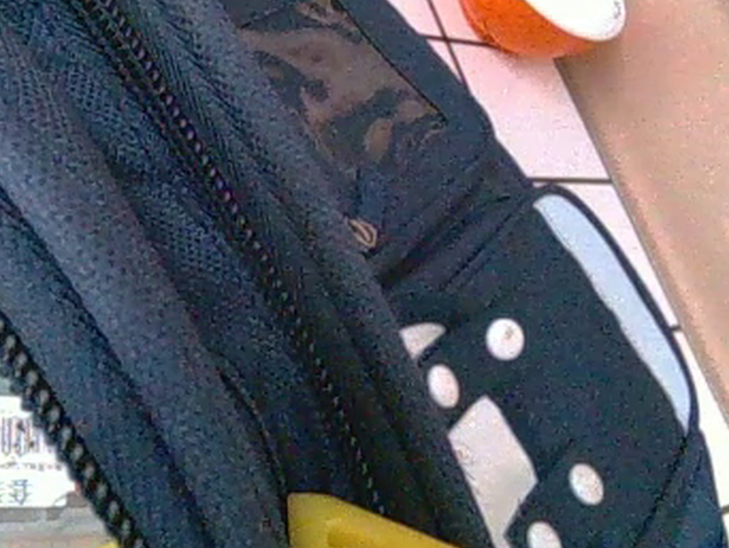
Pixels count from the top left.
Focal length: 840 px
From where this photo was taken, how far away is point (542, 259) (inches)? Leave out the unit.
13.5
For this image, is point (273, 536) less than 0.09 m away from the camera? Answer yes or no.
yes
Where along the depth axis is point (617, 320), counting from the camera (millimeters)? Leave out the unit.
356
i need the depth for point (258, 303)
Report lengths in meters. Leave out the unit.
0.096
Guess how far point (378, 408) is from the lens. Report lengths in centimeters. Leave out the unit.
9.7
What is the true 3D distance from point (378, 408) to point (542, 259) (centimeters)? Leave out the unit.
25.7
